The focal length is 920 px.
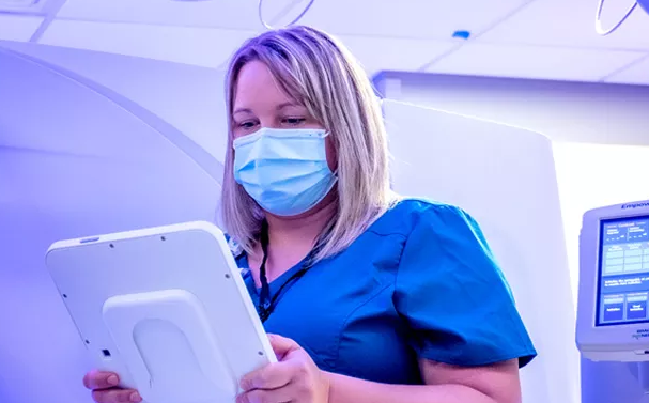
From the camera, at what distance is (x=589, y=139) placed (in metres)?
4.45

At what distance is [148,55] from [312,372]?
2913 millimetres

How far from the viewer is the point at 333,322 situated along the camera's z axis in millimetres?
1278

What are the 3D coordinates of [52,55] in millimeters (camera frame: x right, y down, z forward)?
(-541, -292, 1819)

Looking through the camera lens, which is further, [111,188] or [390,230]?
[111,188]

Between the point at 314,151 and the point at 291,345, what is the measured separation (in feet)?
1.35

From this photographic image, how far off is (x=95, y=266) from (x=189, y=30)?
2529 mm

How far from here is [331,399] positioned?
1.10 metres

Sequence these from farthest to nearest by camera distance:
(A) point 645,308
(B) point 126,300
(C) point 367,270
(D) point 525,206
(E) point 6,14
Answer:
(E) point 6,14
(D) point 525,206
(A) point 645,308
(C) point 367,270
(B) point 126,300

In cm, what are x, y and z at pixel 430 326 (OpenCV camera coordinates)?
(15, 17, 127)

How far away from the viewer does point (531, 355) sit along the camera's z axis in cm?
131

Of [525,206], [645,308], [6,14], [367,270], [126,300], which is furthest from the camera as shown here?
[6,14]

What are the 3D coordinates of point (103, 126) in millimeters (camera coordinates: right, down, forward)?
(-436, -147, 1799)

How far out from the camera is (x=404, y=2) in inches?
130

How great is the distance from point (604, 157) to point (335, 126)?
3215 millimetres

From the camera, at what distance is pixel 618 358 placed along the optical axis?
160 cm

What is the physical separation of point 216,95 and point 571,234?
2.44 m

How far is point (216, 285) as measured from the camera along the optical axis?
3.48 feet

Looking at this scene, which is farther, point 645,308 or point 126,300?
point 645,308

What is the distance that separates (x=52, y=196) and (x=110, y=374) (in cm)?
67

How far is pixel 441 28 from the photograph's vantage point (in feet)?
11.8

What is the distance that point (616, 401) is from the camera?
5.67 feet
